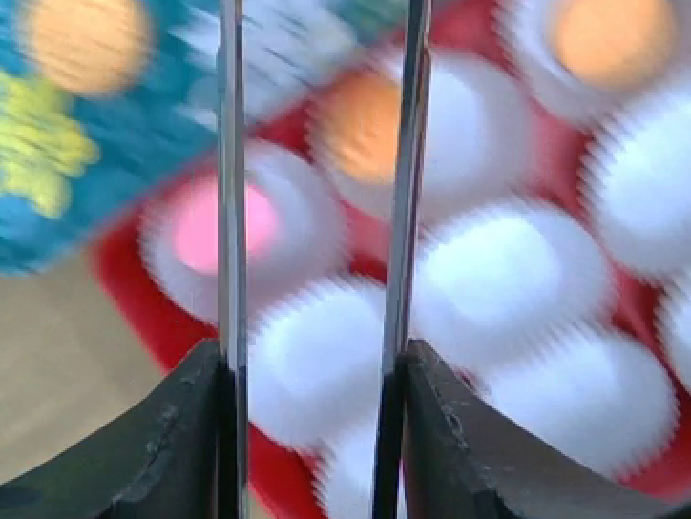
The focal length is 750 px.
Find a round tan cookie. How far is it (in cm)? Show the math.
Pixel: (84, 27)
Edge pixels: (26, 2), (145, 61)
Apparent size = √((145 − 26)² + (61 − 2)²) = 133 px
Physical size ≈ 5.1 cm
Distance = focal length × physical size / apparent size = 750 × 5.1 / 133 = 28.8 cm
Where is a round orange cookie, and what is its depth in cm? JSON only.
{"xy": [615, 21], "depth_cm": 28.1}
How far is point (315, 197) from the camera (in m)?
0.294
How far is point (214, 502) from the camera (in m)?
0.120
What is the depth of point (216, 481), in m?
0.120
